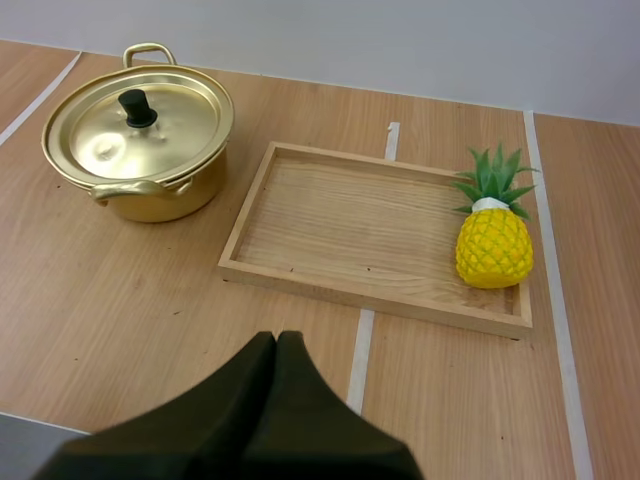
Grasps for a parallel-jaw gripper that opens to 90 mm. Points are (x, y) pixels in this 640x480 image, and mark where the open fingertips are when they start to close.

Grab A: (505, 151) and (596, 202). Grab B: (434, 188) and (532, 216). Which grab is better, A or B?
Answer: B

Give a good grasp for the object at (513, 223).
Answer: [[443, 229], [538, 221]]

